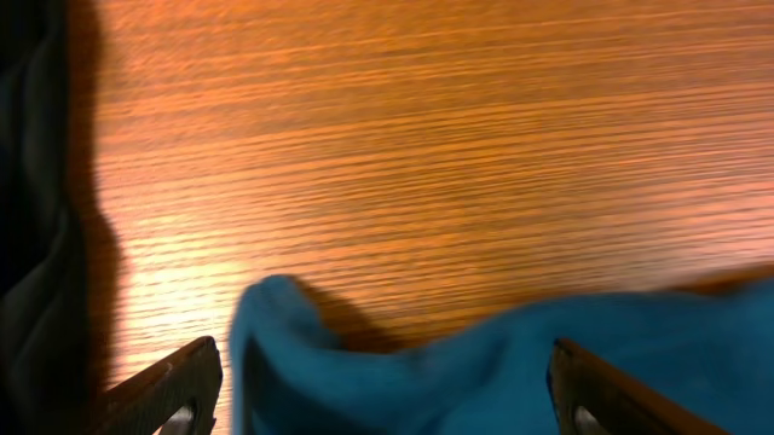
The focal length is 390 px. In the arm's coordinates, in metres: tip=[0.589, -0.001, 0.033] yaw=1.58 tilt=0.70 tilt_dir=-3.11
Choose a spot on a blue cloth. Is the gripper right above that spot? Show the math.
Blue cloth: at (689, 342)
Going straight down, the gripper lands at: (386, 345)
Gap right in the picture ≈ 0.102 m
Gap up in the picture ≈ 0.001 m
Picture right, in the arm's axes = (cos(yaw), sin(yaw)) = (cos(1.58), sin(1.58)) = (-0.009, 1.000)
Picture up, in the arm's axes = (-sin(yaw), cos(yaw)) = (-1.000, -0.009)
Move = gap right * picture right + gap up * picture up = 0.102 * (-0.009, 1.000) + 0.001 * (-1.000, -0.009) = (-0.002, 0.102) m
New position = tip + move = (0.589, -0.001) + (-0.002, 0.102) = (0.587, 0.101) m
Length of the move = sqrt((-0.002)^2 + 0.102^2) = 0.102 m
Lined up (within 0.02 m)? 0.102 >= 0.02, so no
